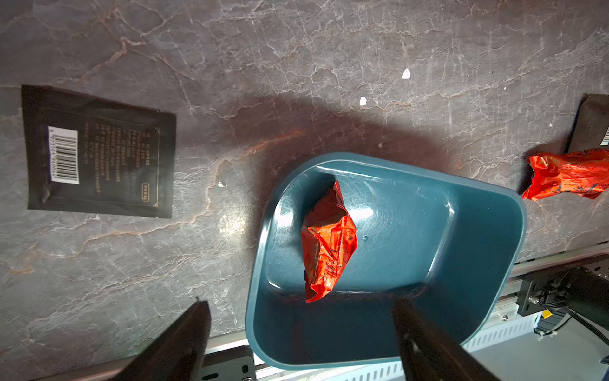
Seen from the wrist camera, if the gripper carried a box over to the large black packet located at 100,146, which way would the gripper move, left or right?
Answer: Left
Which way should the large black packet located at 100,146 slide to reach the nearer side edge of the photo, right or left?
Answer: Left
